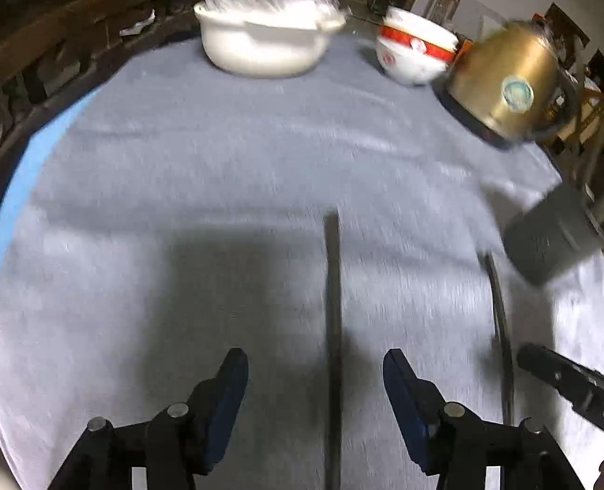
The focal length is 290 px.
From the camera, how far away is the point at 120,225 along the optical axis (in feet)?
0.540

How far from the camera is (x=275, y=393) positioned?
13.4cm

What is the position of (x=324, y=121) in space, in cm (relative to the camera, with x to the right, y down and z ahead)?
(2.1, -12.4, 26.7)

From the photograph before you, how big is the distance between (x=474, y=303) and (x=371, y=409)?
0.117 meters

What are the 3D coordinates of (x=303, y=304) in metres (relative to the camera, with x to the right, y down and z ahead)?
(0.001, 0.034, 0.163)

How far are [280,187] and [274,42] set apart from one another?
0.180m

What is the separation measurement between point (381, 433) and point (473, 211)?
0.724ft

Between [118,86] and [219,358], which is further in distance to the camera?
[118,86]

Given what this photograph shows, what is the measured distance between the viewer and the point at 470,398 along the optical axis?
148mm

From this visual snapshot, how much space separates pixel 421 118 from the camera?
326 mm

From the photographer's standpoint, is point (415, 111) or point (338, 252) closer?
point (338, 252)

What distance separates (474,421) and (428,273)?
0.142m

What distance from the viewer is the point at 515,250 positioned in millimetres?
220

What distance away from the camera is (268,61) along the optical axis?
27.5cm

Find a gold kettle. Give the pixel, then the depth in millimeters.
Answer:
[506, 85], 275 millimeters

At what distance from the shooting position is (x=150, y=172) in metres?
0.193

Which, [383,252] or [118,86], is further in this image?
[118,86]

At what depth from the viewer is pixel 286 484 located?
4.24 inches
